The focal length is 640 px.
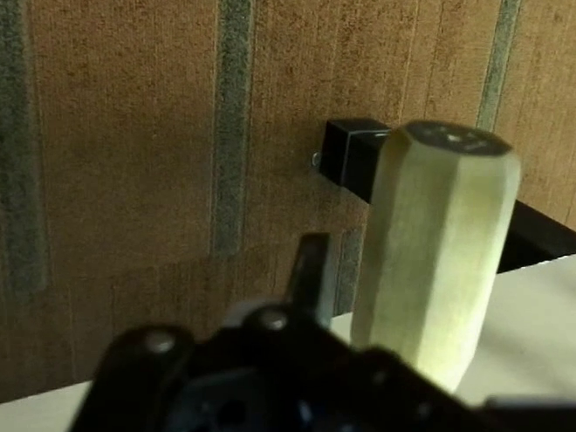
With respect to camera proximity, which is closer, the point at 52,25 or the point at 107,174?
the point at 52,25

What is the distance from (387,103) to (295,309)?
1107mm

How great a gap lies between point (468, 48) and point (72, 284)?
831 millimetres

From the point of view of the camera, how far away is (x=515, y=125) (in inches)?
55.30

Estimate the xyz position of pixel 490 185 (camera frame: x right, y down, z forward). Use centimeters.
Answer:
(4.7, -0.7, 14.3)

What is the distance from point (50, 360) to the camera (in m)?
1.066

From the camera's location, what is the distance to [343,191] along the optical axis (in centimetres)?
121.5

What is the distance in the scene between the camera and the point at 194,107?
39.38 inches

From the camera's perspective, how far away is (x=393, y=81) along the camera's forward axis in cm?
117.3

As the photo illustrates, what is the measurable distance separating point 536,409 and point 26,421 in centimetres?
37.8

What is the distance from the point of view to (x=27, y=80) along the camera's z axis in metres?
0.877

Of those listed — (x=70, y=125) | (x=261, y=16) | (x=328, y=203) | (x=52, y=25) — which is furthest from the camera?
(x=328, y=203)

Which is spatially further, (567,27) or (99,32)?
(567,27)

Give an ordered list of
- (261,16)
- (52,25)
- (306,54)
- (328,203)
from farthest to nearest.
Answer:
(328,203), (306,54), (261,16), (52,25)

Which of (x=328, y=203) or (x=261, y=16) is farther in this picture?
(x=328, y=203)

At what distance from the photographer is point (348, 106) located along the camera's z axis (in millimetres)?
1142

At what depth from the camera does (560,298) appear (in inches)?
23.59

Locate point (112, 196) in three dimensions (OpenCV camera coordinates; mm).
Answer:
(-256, -30, 998)

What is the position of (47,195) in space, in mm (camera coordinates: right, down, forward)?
(-330, -31, 953)

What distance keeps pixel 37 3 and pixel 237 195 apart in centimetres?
41.3

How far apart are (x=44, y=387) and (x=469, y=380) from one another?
804 mm

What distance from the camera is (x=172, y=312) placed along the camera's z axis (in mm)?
1136

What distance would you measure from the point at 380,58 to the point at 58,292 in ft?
2.135
